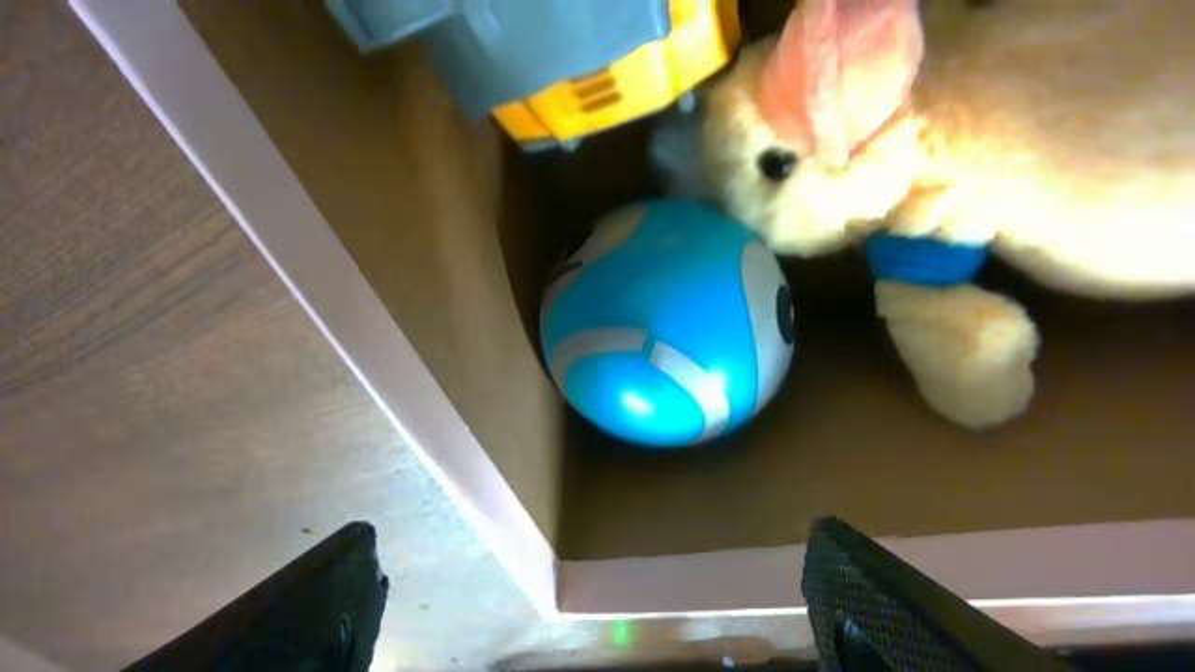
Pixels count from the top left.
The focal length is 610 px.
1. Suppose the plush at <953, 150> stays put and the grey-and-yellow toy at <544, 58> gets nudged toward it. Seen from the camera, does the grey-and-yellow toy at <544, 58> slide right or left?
Right
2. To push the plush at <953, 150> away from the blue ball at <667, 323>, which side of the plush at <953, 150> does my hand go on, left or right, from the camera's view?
Left
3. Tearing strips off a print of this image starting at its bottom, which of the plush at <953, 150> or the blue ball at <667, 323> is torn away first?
The blue ball
